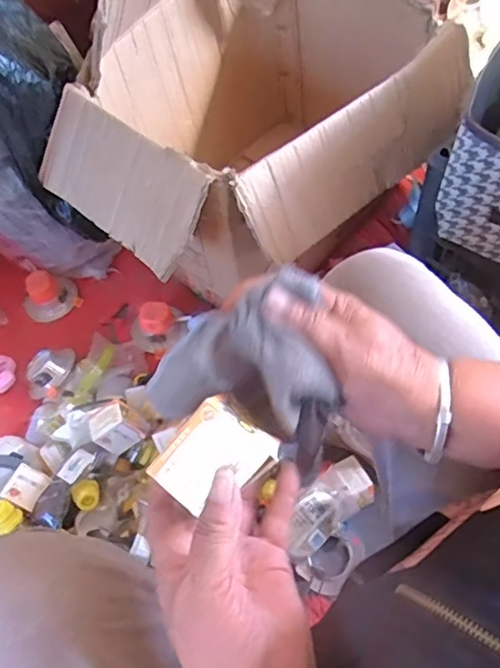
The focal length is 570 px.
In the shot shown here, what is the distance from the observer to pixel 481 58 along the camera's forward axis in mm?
1367

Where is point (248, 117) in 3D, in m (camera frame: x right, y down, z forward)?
(-0.002, -0.453, 1.211)

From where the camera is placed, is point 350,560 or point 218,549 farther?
point 350,560

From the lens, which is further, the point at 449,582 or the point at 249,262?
the point at 249,262

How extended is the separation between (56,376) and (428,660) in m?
0.826

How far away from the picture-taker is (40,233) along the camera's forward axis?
0.992 m

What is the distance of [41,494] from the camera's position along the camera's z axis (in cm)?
79.9

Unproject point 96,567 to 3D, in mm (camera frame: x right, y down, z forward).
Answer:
(-103, 157, 386)

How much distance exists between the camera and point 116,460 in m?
0.858

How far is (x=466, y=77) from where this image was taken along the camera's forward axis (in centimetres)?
90.2

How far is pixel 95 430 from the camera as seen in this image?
31.62 inches

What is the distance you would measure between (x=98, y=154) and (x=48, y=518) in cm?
50.7

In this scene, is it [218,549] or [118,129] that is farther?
[118,129]

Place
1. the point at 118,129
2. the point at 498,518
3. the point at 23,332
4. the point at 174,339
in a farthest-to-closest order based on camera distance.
the point at 23,332 → the point at 174,339 → the point at 118,129 → the point at 498,518

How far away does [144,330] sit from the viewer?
38.97 inches

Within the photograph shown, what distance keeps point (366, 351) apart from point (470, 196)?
422mm

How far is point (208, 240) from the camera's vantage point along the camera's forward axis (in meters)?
0.828

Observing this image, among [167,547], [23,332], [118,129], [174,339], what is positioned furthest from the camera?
[23,332]

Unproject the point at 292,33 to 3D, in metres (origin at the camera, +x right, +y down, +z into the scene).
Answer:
(0.081, -0.565, 1.088)

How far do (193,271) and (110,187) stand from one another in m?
0.204

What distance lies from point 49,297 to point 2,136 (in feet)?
1.129

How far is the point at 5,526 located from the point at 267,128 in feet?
2.997

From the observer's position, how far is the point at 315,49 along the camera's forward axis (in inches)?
43.45
